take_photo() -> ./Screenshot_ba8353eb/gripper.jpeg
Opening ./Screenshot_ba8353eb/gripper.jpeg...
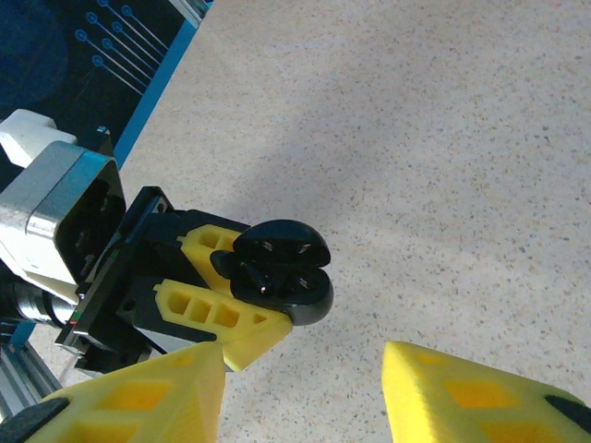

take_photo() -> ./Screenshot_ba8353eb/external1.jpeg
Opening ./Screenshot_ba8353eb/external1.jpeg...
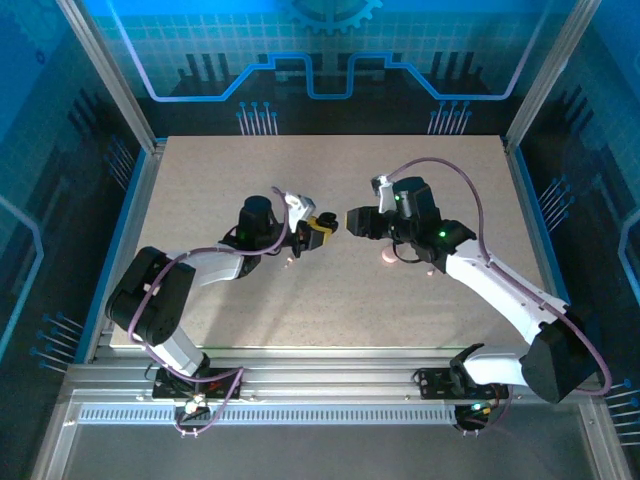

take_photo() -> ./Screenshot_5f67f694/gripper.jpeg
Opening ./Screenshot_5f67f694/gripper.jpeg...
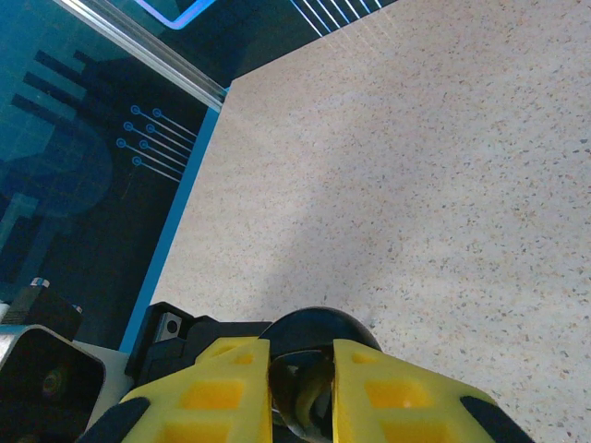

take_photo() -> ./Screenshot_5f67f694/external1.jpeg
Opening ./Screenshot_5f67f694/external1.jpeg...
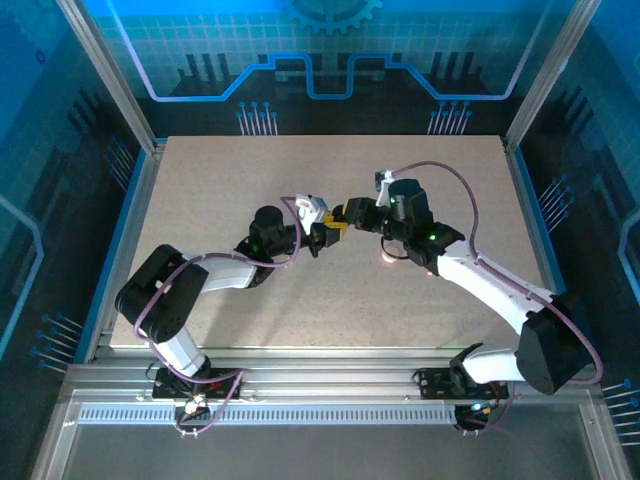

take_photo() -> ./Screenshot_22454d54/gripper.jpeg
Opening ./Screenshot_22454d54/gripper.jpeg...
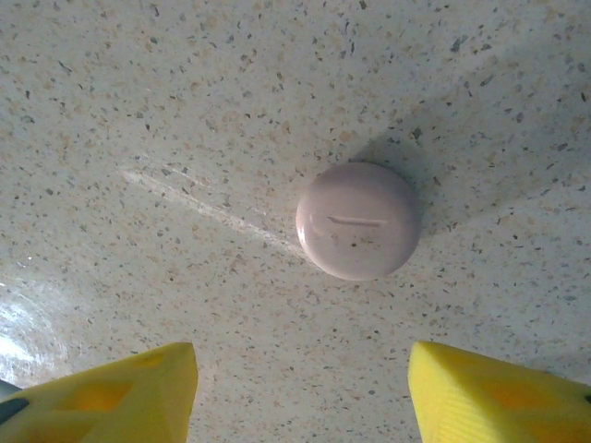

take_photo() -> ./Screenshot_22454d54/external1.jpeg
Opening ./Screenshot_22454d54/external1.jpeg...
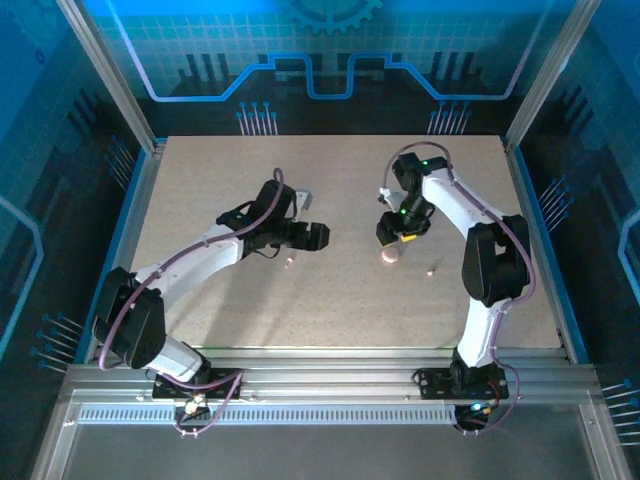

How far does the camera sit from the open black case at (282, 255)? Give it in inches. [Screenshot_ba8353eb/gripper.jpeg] 6.7
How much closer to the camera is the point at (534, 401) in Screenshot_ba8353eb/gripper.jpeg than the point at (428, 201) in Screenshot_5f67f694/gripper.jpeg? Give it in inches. 10.9
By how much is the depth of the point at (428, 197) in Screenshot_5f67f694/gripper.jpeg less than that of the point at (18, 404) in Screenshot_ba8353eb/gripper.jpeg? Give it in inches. 7.4
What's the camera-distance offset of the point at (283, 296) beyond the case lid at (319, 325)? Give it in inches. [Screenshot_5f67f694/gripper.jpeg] 12.5
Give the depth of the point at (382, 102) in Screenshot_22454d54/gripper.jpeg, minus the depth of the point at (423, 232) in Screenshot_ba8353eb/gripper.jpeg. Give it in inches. -7.0
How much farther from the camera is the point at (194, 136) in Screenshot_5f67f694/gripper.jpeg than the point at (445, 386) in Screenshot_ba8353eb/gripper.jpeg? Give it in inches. 28.9
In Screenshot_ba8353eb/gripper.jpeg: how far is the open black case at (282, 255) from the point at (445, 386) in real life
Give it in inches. 4.3
